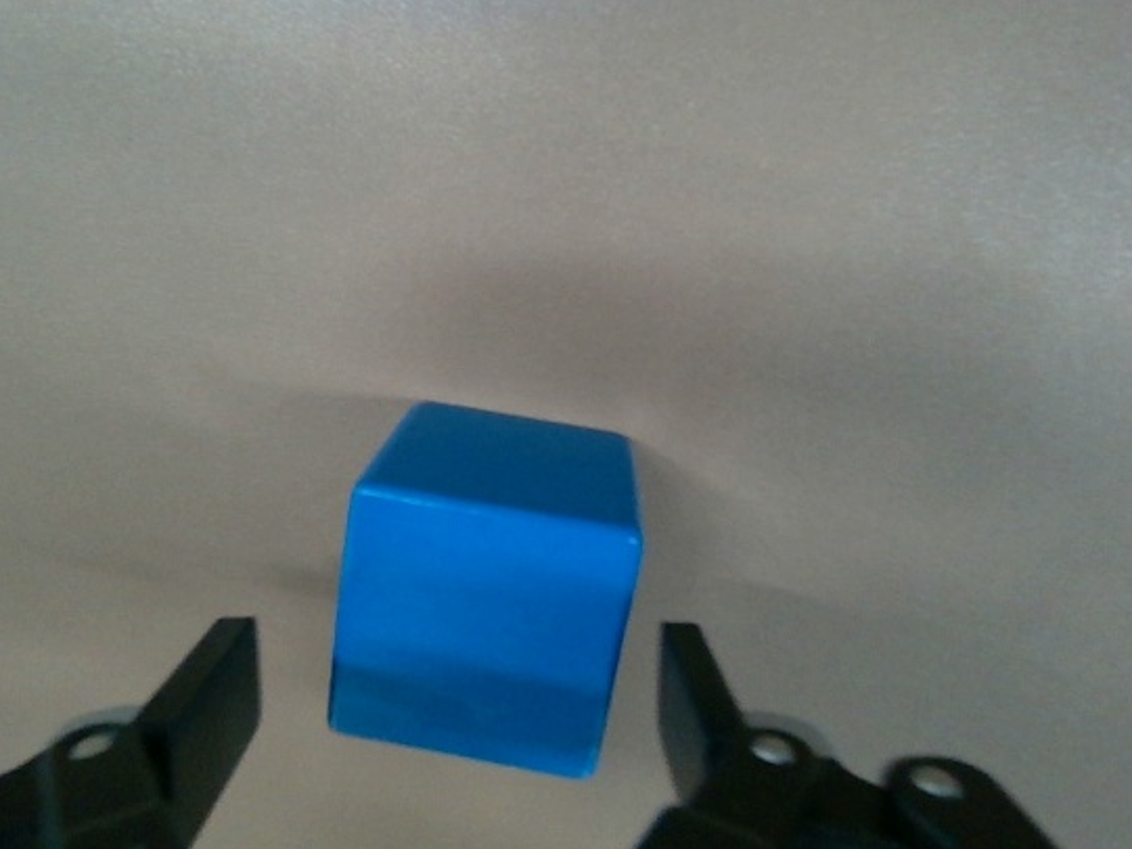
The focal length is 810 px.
How wide does the blue block at (492, 584) measure? In cm, please.
Best guess: 4.8cm.

From the camera, how far is the blue block at (492, 584)? In cm, please.
Roughly 13.4cm.

